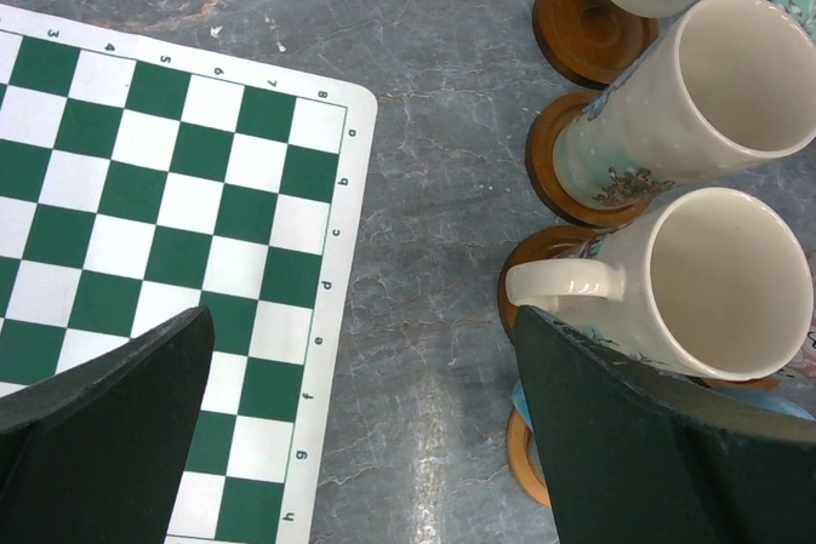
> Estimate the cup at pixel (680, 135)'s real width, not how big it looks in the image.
8.0 cm
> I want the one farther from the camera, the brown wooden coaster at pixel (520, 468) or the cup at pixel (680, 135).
the brown wooden coaster
